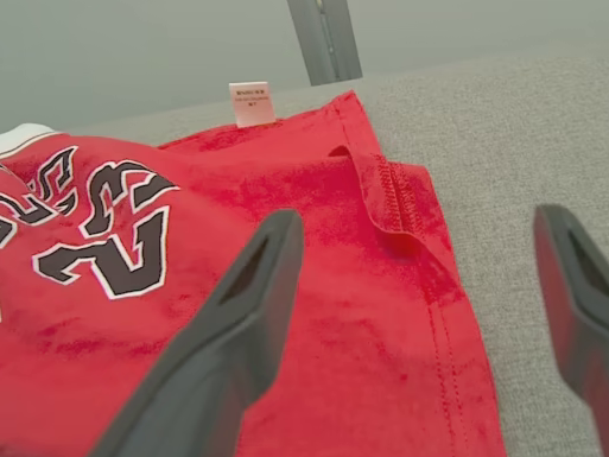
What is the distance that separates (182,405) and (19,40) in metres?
0.862

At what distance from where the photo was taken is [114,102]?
2.800 ft

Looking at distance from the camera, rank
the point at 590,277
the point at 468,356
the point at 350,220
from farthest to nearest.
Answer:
the point at 350,220 > the point at 468,356 > the point at 590,277

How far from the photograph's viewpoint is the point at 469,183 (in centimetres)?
30.5

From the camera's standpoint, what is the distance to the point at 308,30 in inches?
30.15

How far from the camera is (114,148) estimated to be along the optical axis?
0.377 metres

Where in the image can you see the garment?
(302, 311)

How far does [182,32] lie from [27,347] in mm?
587

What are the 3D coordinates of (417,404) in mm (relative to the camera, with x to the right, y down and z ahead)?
(41, 61, 206)

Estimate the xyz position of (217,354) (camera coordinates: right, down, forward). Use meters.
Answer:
(-0.011, 0.017, 0.082)

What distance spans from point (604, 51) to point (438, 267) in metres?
0.287

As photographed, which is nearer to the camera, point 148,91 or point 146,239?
point 146,239

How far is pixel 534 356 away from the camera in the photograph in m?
0.215

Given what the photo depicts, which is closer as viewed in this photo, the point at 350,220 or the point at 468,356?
the point at 468,356

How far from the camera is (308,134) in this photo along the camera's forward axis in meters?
0.389

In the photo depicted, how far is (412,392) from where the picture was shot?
209 millimetres

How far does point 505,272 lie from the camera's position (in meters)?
0.250

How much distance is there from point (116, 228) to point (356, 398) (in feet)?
0.581
